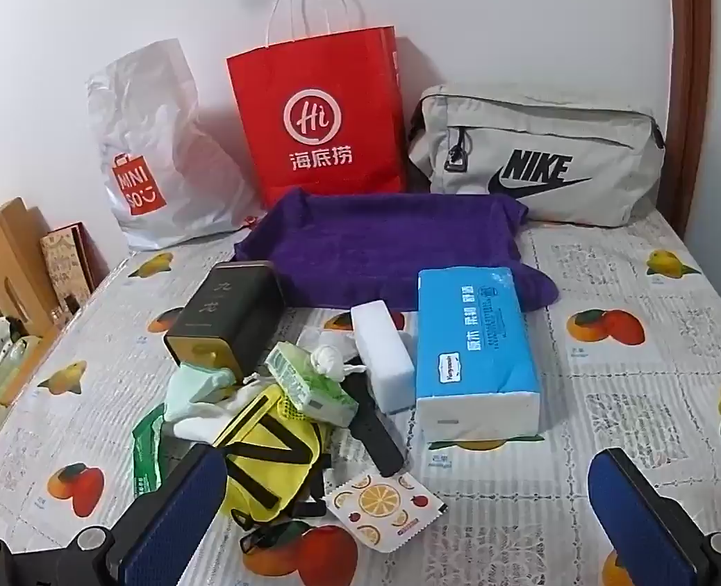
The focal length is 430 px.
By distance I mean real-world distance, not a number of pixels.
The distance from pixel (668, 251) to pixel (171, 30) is 88cm.
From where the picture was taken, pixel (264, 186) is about 67cm away.
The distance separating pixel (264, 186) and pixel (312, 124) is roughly 14cm.
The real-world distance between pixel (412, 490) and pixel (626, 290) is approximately 33cm.
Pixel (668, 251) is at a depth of 47cm.
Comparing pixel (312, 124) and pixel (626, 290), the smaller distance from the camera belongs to pixel (626, 290).
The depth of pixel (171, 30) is 62cm.
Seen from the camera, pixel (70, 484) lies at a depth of 32cm.
